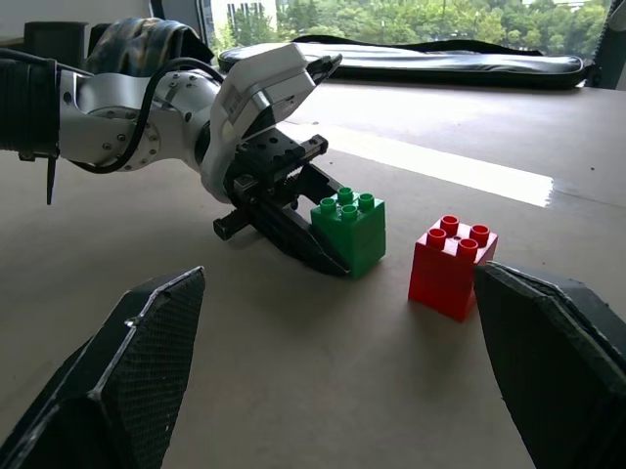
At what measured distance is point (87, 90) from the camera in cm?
25.6

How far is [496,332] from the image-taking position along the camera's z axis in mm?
85

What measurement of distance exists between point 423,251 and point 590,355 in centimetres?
13.6

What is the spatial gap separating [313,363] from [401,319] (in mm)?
51

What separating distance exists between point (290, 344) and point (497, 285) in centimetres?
12.1

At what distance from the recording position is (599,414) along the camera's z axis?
0.059 metres

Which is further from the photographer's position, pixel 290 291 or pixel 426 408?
pixel 290 291

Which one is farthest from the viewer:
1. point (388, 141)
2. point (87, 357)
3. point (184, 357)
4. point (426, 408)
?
point (388, 141)

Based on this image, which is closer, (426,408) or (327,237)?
(426,408)

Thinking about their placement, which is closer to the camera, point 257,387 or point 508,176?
point 257,387

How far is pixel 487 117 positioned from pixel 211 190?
0.371 metres

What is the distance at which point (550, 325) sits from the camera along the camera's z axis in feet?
0.223

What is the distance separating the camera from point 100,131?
0.256 meters

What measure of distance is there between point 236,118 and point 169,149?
0.093m

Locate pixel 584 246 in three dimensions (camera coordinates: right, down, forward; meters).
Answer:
(0.169, 0.008, 0.233)

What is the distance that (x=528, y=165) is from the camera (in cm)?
34.3

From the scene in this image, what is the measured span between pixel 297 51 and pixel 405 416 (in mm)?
182

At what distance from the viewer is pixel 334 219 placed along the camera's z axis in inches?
8.71

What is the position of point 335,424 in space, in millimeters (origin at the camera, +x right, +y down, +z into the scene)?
(12, 74, 151)

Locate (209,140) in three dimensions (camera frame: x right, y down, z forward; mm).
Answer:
(-65, -64, 262)

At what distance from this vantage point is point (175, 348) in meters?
0.080

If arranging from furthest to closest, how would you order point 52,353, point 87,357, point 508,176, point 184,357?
1. point 508,176
2. point 52,353
3. point 184,357
4. point 87,357

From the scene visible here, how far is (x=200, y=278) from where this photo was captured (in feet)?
0.320
